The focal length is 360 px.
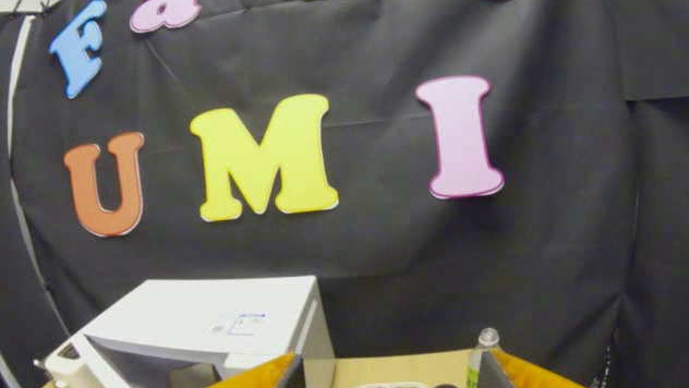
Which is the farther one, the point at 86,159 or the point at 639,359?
the point at 86,159

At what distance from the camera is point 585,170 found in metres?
0.679

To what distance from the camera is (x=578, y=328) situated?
72.2cm

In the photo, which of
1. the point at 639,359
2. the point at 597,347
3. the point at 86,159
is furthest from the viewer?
the point at 86,159

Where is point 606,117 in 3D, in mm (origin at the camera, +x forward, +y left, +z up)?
(650, -621, 231)

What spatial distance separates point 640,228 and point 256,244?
970 millimetres

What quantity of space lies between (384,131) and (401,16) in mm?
325

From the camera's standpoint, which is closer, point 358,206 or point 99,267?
point 358,206

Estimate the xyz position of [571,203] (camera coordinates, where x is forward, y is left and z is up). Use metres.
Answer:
(0.696, -0.532, -0.014)

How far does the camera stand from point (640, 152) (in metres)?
0.610

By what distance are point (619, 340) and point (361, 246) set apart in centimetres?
80.2

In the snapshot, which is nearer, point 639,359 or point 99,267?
point 639,359

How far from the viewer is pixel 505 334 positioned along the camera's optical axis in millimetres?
760

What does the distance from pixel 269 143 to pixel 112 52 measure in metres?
0.622

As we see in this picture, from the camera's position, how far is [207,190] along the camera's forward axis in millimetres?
835

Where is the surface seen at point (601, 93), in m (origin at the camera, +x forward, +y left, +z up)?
(0.644, -0.607, 0.299)

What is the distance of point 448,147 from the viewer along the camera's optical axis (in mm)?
735

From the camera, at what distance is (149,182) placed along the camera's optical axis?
826mm

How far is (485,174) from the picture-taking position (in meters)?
0.727

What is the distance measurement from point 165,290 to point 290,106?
54.5cm

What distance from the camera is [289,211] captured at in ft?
2.691

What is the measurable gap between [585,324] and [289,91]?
1.034 metres

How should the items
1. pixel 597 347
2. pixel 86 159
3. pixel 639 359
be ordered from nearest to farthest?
pixel 639 359
pixel 597 347
pixel 86 159
